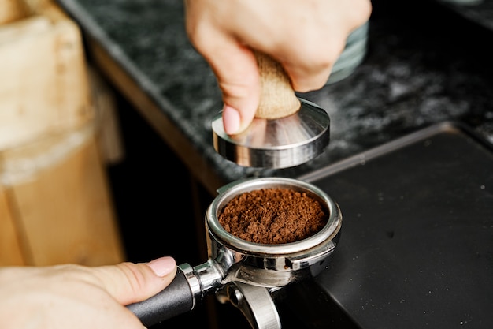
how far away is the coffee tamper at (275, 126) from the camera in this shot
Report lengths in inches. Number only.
18.3
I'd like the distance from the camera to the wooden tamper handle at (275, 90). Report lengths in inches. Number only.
18.2
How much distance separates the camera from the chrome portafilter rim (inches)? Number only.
18.1
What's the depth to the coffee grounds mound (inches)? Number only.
19.2
